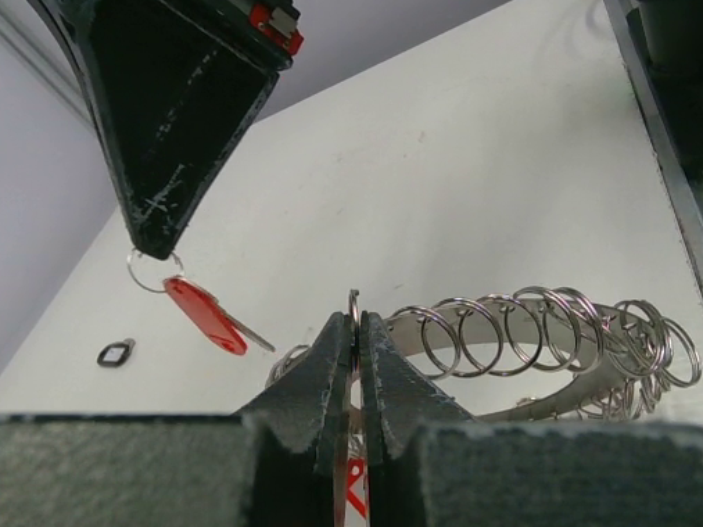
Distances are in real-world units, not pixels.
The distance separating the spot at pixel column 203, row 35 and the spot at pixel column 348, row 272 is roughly 9.6 inches.
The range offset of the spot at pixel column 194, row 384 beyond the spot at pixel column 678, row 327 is 6.8 inches.
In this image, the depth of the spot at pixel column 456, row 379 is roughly 11.5 inches.
